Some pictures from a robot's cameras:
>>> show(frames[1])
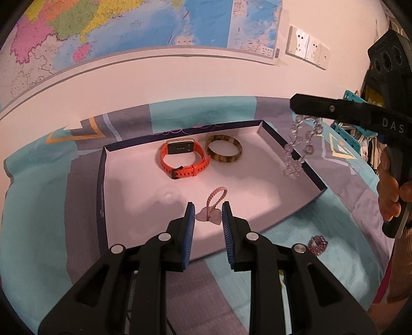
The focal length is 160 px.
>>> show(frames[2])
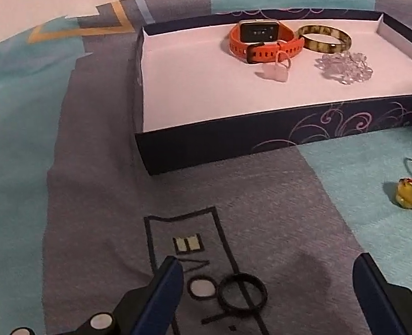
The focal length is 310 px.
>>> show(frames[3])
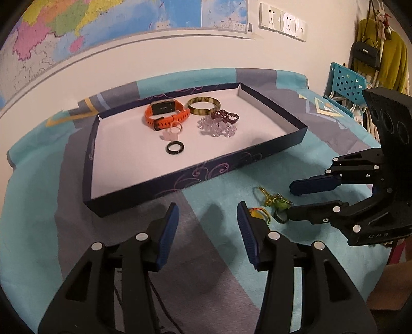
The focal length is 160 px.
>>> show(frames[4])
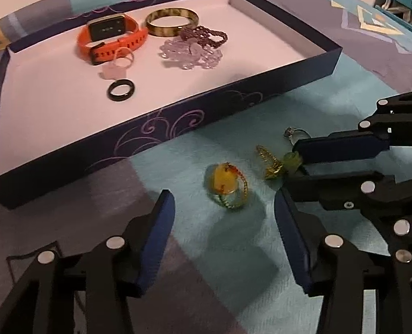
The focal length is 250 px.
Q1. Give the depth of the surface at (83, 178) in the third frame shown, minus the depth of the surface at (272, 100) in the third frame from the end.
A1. -99 mm

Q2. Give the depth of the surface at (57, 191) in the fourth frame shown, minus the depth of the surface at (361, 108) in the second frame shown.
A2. -39 mm

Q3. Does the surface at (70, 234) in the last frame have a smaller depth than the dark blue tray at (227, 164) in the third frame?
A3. Yes

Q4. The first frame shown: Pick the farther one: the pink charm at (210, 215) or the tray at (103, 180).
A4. The tray

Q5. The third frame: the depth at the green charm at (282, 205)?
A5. 144 mm

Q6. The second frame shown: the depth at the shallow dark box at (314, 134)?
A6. 185 mm

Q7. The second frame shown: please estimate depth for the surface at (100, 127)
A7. 222 mm

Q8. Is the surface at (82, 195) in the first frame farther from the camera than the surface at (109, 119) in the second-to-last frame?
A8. No

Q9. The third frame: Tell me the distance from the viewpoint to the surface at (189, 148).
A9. 201 mm

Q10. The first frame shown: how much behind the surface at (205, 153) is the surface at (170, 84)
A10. 40 mm

